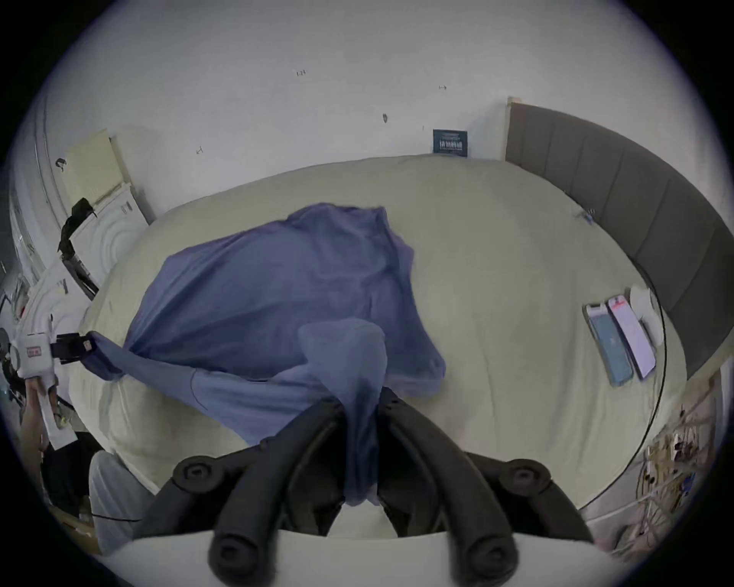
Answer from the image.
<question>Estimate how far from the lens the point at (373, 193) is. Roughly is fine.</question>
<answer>54 cm</answer>
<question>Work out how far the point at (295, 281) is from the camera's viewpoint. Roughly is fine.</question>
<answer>32 cm</answer>
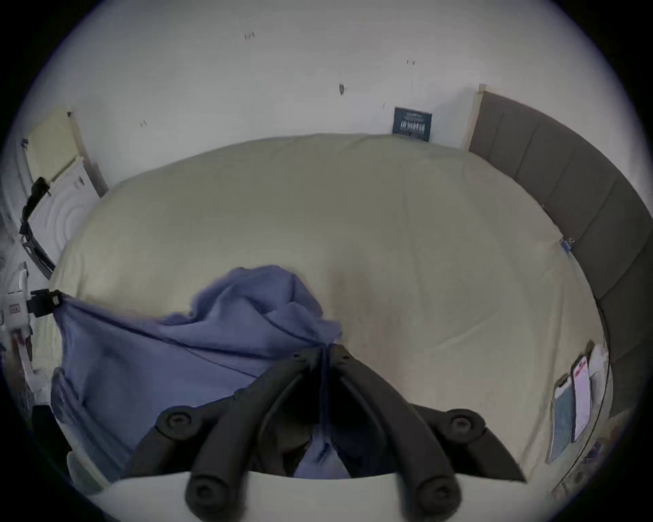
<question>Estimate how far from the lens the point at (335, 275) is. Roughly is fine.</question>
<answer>23 cm</answer>
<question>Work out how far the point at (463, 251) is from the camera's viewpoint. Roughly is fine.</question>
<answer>25 cm</answer>
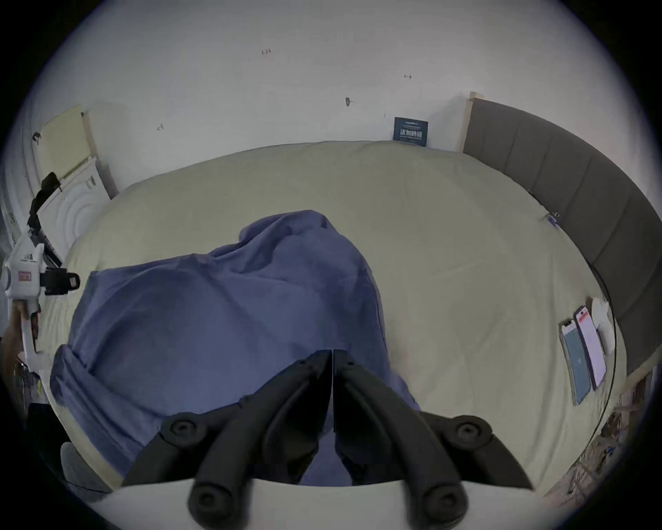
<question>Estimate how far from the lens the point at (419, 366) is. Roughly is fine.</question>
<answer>16 cm</answer>
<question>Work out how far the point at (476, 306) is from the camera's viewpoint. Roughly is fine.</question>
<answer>20 cm</answer>
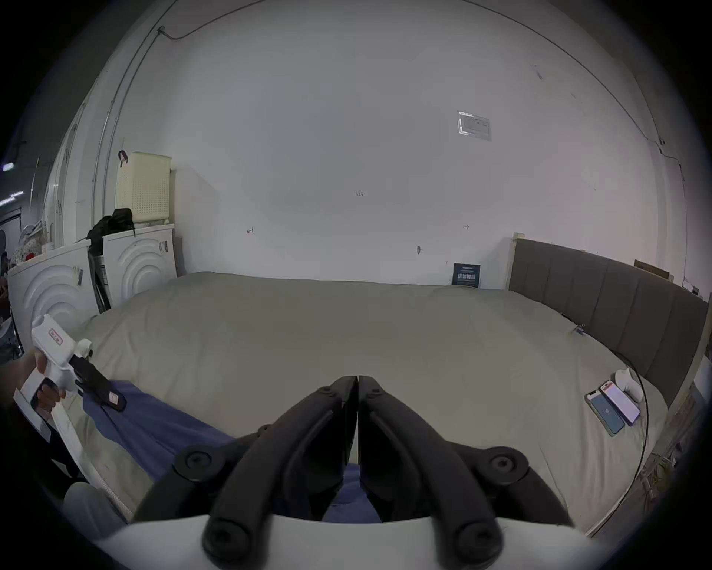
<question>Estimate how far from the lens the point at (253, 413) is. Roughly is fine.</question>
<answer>28 cm</answer>
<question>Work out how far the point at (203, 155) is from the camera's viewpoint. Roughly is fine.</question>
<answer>99 cm</answer>
